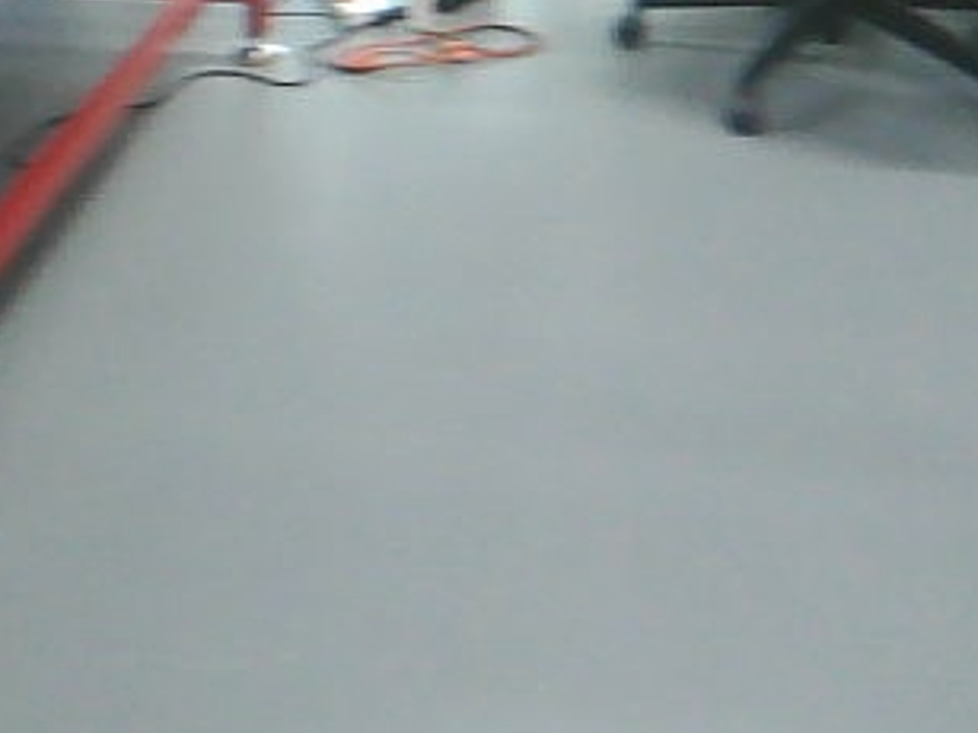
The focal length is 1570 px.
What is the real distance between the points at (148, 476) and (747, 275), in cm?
84.6
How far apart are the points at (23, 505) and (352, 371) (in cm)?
43.1
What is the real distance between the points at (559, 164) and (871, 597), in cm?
97.4
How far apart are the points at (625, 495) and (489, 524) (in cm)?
15.3
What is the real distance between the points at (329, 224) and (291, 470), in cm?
60.0
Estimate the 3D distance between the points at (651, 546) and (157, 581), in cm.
47.9
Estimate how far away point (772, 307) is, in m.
1.956
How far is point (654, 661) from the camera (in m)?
1.374
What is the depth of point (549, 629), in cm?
144.2
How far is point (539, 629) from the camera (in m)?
1.439
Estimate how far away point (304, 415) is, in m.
1.762
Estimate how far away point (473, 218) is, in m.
2.187
